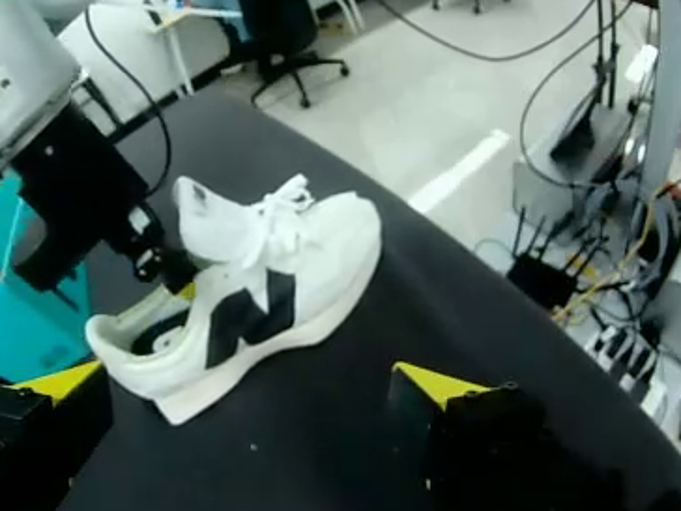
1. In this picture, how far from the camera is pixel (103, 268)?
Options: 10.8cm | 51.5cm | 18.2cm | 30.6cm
51.5cm
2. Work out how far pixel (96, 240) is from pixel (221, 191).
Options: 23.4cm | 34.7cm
34.7cm
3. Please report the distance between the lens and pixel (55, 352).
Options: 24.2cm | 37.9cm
37.9cm
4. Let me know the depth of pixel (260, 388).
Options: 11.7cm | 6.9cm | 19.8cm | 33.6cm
33.6cm
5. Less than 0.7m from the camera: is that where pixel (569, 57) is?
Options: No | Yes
No
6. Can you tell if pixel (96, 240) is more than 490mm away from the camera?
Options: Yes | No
No
